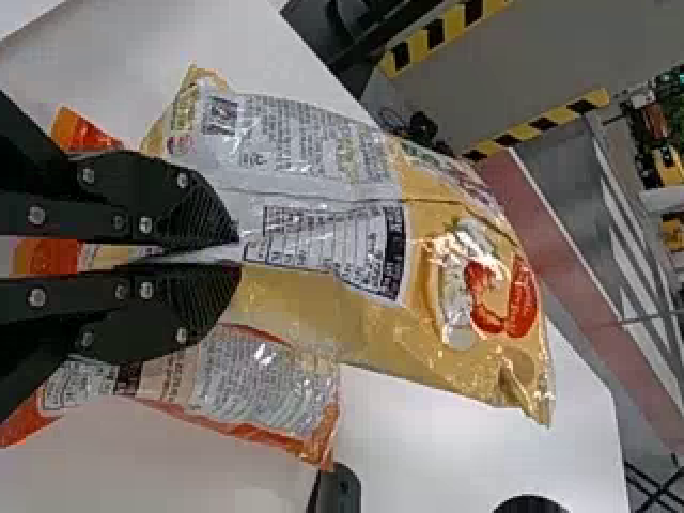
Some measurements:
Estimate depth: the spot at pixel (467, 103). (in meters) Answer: Approx. 2.2 m.
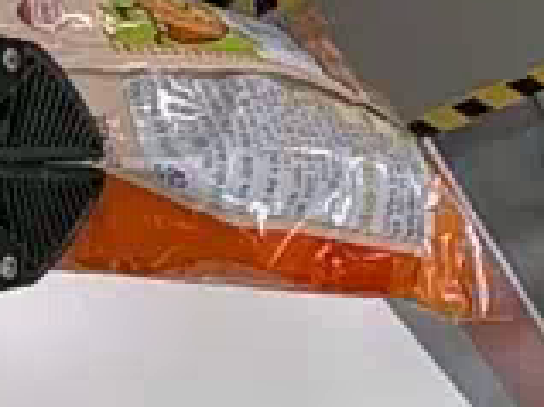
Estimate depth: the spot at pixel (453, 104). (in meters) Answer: Approx. 2.3 m.
